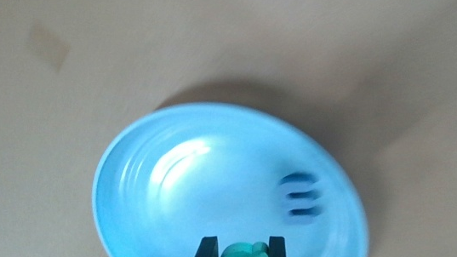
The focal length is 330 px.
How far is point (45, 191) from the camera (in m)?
0.278
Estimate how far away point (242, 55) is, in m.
0.205
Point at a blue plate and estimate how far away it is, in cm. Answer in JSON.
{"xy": [197, 169], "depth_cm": 23.7}
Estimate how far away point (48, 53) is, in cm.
22.8
